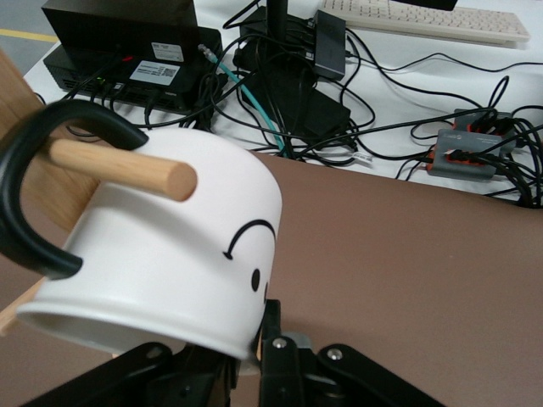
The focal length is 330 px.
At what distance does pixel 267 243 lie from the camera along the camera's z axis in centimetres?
14.6

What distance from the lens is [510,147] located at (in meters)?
0.52

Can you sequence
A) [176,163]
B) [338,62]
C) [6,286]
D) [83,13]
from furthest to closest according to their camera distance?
[338,62]
[83,13]
[6,286]
[176,163]

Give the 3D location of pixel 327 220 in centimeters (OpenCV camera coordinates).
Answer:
(7.3, 1.8, 45.5)

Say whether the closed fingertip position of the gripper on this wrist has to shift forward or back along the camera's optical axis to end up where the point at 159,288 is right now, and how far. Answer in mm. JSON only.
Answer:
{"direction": "back", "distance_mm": 58}

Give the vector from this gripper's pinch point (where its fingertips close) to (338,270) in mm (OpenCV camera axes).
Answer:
(92, 18, 253)

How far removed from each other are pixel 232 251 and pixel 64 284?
0.186 feet

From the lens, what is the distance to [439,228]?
0.45 m

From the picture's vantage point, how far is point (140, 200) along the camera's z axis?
12.0cm

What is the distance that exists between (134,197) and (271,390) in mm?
81

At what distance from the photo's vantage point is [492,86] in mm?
630

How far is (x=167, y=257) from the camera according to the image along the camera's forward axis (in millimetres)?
112

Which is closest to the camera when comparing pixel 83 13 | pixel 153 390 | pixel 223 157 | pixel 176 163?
pixel 176 163

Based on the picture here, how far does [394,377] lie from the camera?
0.326ft

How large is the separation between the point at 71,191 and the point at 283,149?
1.310ft

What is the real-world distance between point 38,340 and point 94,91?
0.40 meters

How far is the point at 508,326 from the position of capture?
1.262ft

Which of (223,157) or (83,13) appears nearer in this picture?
(223,157)

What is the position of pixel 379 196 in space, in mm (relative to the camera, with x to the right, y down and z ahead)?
(154, -16, 479)

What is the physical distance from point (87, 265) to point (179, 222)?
0.03 m

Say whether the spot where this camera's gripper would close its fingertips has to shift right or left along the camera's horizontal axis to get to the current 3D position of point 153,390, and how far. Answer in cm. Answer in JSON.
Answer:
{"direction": "left", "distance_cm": 2.8}

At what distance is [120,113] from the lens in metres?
0.57

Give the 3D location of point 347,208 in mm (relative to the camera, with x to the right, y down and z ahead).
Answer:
(104, 1, 466)

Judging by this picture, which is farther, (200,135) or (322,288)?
(322,288)

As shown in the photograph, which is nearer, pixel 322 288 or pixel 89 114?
pixel 89 114

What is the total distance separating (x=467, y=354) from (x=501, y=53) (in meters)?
0.63

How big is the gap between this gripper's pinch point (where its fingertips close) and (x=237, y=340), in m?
0.05
